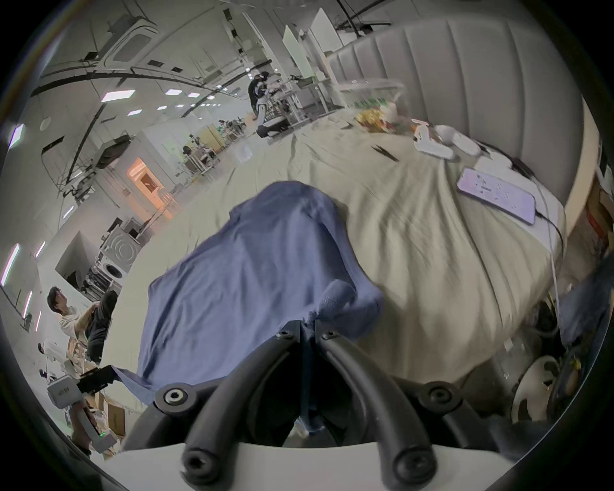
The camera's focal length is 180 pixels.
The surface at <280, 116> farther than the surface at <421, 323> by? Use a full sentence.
The distance from the camera to the surface at <280, 116> minus the distance to the surface at <421, 323> comes out to 122.4 in.

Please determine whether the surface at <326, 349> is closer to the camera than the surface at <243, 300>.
Yes

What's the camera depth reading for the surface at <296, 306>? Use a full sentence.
From the viewpoint of this photo, the surface at <296, 306> is 9.7 in away.

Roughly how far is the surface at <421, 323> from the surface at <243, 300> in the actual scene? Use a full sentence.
Measured point to point, the surface at <421, 323> and the surface at <243, 300> are 10.8 in apart.

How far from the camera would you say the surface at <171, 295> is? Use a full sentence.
In this image, the depth of the surface at <171, 295> is roughly 15.6 in.

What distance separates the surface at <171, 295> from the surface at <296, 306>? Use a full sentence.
The segment joining the surface at <171, 295> and the surface at <296, 306> has a length of 15.3 in.

